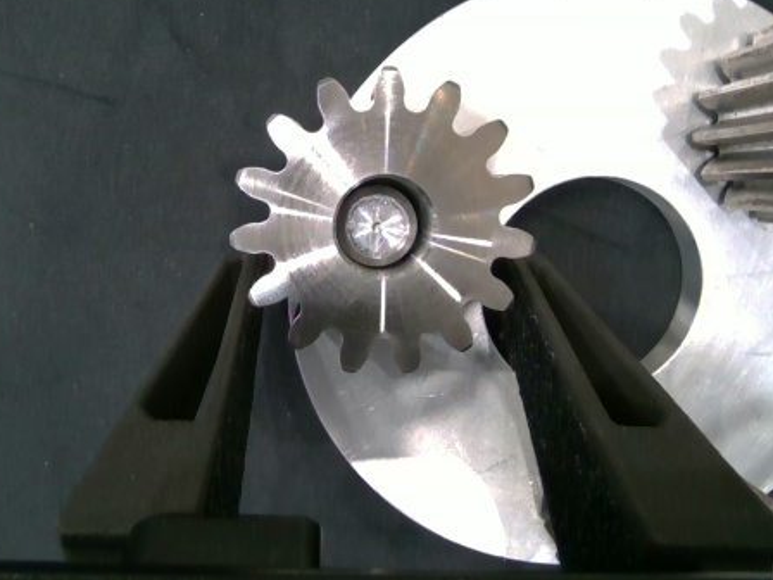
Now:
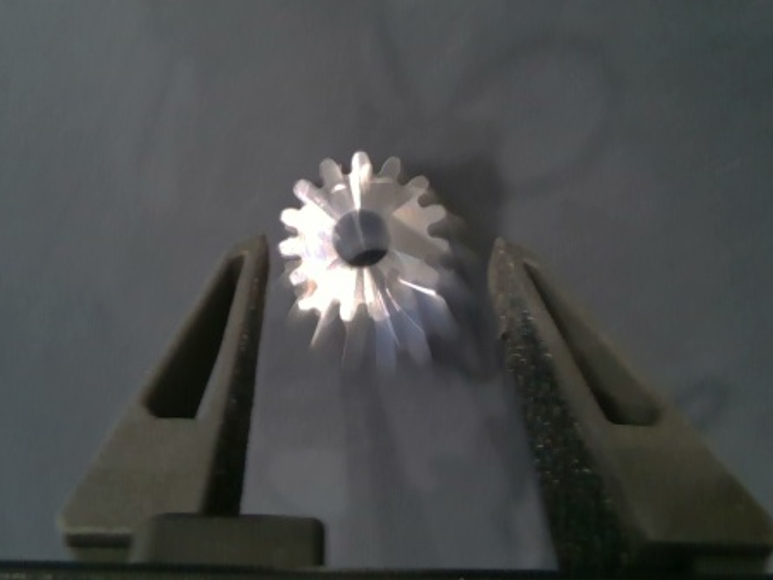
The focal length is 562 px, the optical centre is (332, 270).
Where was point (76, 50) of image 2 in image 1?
out of view
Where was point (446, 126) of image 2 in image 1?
out of view
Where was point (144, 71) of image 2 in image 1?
out of view
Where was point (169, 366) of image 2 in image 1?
on the gripper
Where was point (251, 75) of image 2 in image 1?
out of view
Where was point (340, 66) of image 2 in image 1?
out of view
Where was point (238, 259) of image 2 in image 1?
on the gripper
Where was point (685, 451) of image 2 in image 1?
on the gripper
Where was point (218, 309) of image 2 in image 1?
on the gripper
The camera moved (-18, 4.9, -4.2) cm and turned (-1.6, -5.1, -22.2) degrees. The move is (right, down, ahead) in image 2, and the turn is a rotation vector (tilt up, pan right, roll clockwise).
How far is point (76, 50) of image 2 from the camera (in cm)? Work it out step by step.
Match in image 1: out of view, so can't triangulate
Depth by eye ≈ 20.1 cm
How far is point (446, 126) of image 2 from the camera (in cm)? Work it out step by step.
Match in image 1: out of view, so can't triangulate
Depth by eye ≈ 19.0 cm
